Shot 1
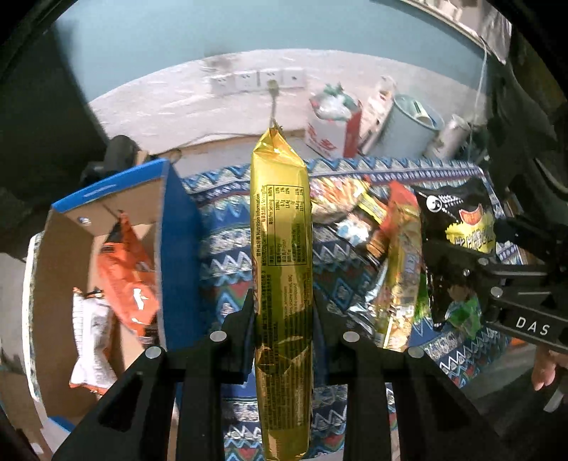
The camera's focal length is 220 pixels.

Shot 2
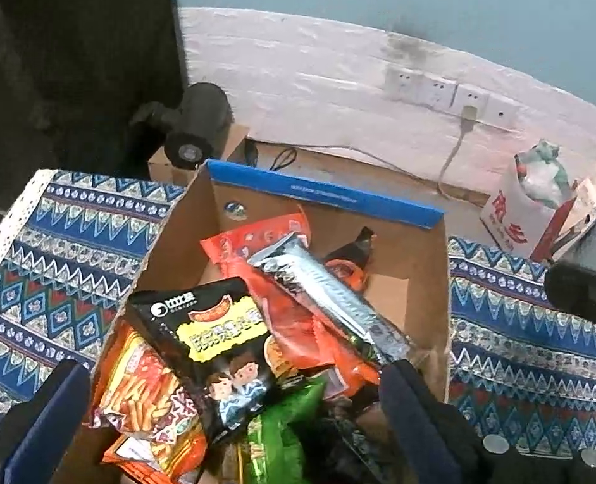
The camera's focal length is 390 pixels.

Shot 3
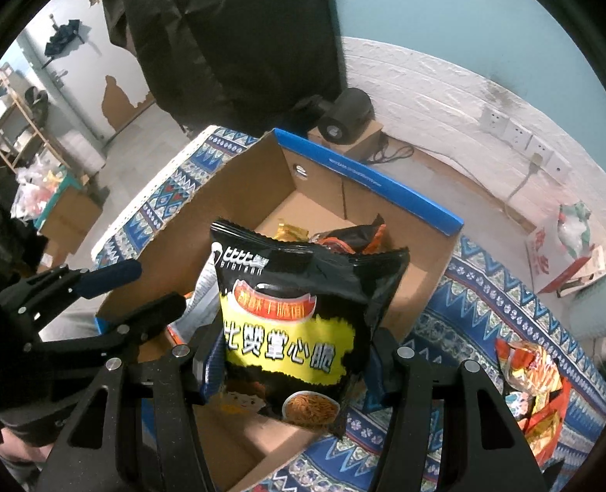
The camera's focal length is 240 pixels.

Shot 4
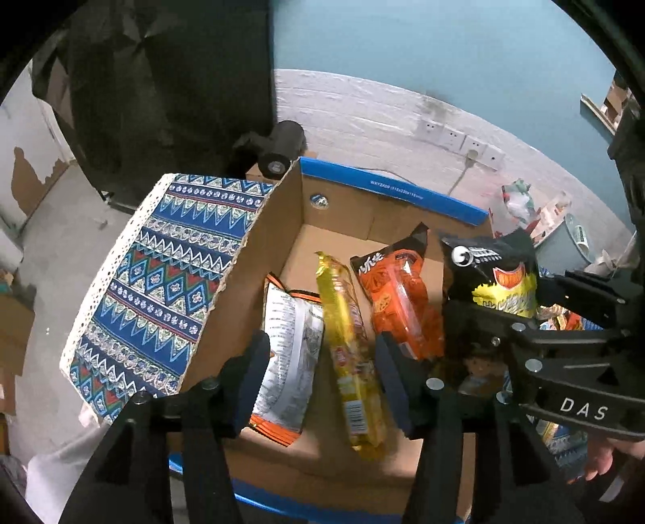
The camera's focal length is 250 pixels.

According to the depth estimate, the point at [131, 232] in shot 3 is 38.0 cm from the camera.
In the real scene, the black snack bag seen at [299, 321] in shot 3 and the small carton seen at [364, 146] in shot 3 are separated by 83.0 cm, point to point.
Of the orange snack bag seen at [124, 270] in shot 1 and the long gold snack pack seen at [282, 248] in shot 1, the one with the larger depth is the orange snack bag.
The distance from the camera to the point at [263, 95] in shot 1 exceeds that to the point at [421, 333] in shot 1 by 45.8 cm.
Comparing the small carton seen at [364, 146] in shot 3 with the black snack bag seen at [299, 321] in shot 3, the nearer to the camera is the black snack bag.
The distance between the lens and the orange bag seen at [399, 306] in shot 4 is 22.2 cm.
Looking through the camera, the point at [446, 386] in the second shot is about 23.7 cm away.
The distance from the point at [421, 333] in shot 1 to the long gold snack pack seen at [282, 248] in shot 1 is 27.0 cm.
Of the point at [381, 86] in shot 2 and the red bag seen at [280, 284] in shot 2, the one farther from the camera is the point at [381, 86] in shot 2.
